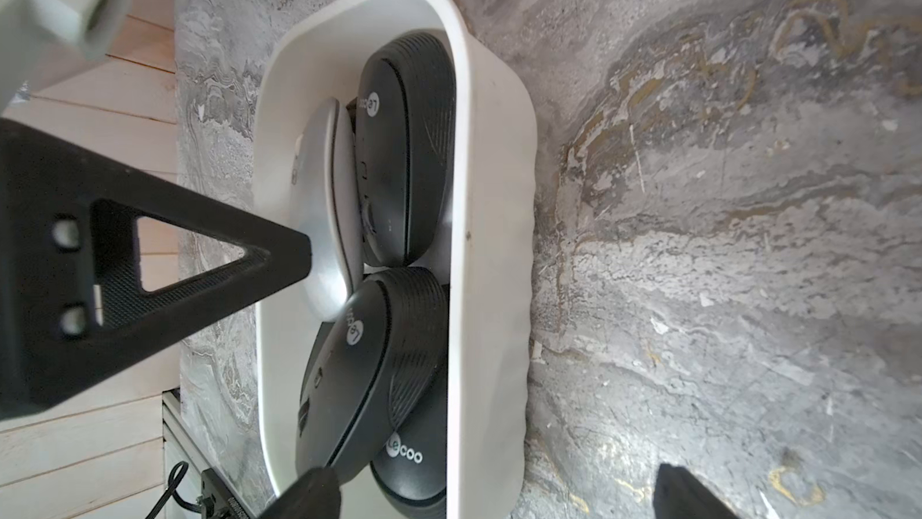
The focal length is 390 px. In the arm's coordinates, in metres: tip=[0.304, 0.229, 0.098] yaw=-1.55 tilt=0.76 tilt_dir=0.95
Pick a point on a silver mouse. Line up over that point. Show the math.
Silver mouse: at (325, 211)
Where the gripper would land: (628, 388)
Error right in the picture ≈ -0.113 m
Error up in the picture ≈ 0.070 m
Picture right, in the arm's axes = (cos(yaw), sin(yaw)) = (cos(-1.55), sin(-1.55)) = (0.021, -1.000)
Picture up, in the arm's axes = (-sin(yaw), cos(yaw)) = (1.000, 0.021)
Move = error right × picture right + error up × picture up = -0.113 × (0.021, -1.000) + 0.070 × (1.000, 0.021) = (0.068, 0.114) m
Target = tip + move = (0.304, 0.229) + (0.068, 0.114) = (0.372, 0.343) m
Length of the move = √(0.068² + 0.114²) = 0.133 m
Lined up to begin with (within 0.02 m)? 0.133 ≥ 0.02, so no
